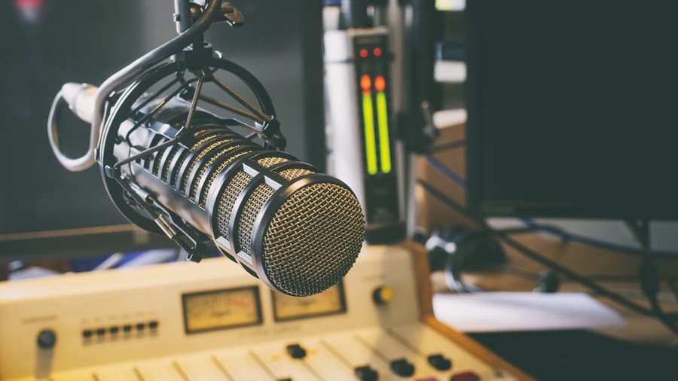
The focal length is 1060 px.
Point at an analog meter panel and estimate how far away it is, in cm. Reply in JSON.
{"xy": [221, 309], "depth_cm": 96.1}
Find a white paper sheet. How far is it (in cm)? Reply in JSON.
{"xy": [523, 312], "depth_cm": 107.7}
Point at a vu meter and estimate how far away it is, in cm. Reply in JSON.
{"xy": [364, 126], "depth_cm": 104.7}
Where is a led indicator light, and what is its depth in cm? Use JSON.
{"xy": [369, 132], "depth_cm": 104.9}
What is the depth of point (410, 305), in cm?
101.5
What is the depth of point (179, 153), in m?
0.664
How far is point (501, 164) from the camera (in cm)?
106.8
